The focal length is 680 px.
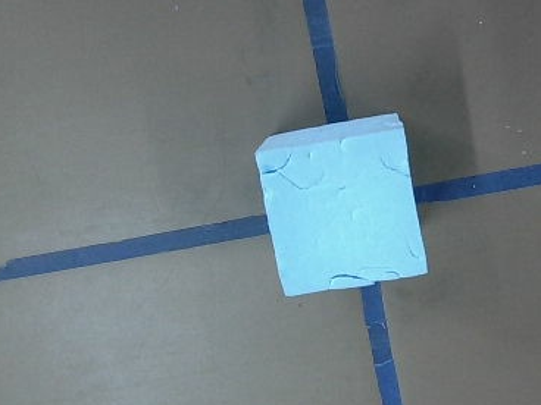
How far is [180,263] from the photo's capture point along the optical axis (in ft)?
1.131

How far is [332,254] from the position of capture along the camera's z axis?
27.3cm

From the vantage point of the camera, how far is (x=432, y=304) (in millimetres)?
334

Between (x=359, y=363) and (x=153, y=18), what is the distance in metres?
0.194

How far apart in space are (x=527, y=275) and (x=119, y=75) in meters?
0.215

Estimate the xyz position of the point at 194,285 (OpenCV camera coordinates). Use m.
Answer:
(-0.038, 0.042, 0.347)

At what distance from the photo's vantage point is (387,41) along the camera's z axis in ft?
1.008

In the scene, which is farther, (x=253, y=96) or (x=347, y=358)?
(x=347, y=358)

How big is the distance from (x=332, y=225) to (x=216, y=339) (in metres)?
0.115

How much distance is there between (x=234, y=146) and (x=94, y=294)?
4.15 inches

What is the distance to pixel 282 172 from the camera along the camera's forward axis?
0.268 m

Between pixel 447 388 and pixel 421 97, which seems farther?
pixel 447 388

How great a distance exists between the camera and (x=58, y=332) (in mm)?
362

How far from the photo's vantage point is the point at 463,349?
338 mm

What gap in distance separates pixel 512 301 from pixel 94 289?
8.24 inches

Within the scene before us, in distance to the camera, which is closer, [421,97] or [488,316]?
[421,97]

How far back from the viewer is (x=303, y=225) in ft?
0.891

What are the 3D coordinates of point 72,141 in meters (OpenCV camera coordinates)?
(-0.092, -0.028, 0.336)

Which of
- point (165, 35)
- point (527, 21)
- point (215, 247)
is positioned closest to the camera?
point (527, 21)

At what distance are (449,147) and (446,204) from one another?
28mm

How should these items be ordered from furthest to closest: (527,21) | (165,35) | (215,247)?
1. (215,247)
2. (165,35)
3. (527,21)

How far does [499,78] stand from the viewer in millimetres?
304

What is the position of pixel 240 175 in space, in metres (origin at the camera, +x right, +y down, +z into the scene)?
(-0.014, -0.013, 0.330)
